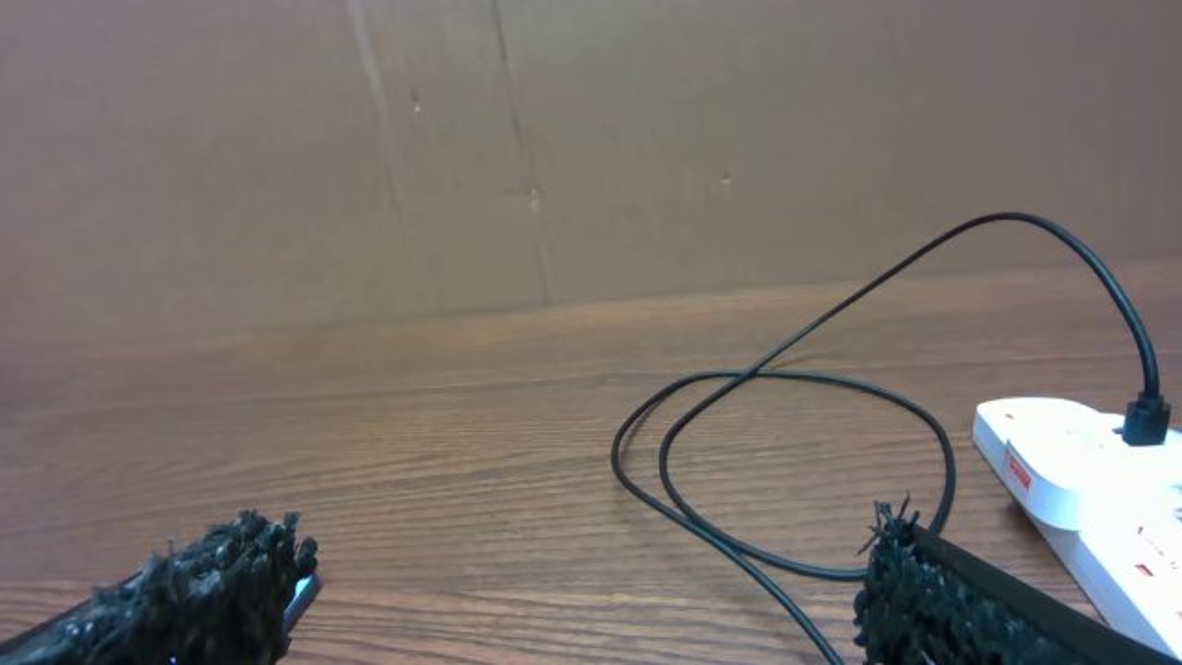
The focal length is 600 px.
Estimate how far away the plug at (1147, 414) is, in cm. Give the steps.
Physical span: about 2.0 cm
Edge pixels: (1141, 443), (1152, 398)
Apparent span = sqrt((1152 - 1141)^2 + (443 - 398)^2) = 46 px
Distance from the camera = focal length * physical span / apparent span = 600 * 2.0 / 46 = 26.1 cm
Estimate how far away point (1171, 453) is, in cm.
25.4
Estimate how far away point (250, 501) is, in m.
0.426
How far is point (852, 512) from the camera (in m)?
0.329
